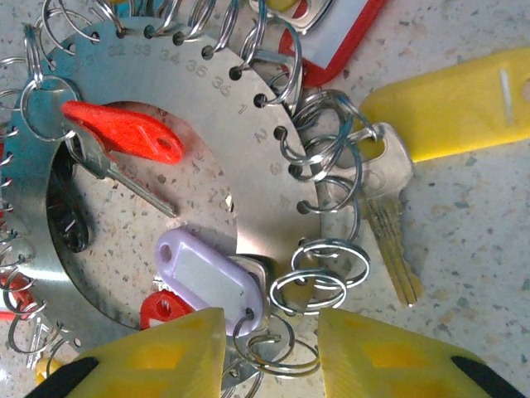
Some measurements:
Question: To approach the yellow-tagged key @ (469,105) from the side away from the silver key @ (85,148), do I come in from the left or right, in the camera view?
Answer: Right

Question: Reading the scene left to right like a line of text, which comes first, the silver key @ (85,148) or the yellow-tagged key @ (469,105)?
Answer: The silver key

